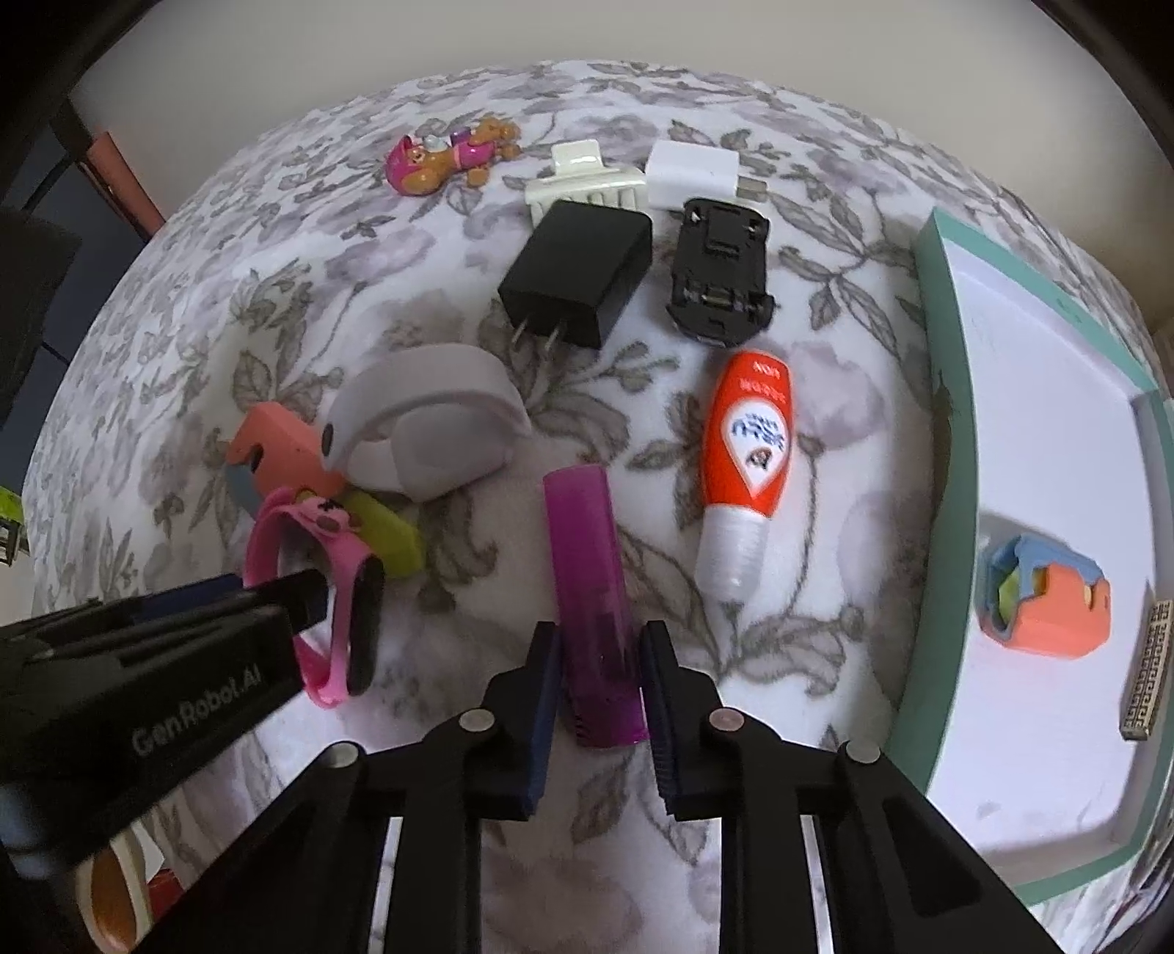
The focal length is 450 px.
The real-world width of the purple comb at (601, 664) is close to 19mm.
Seen from the camera, the black clip at (723, 306) lies at a depth of 133mm.
The z-distance from the camera to the floral cloth at (295, 269) is 194mm.
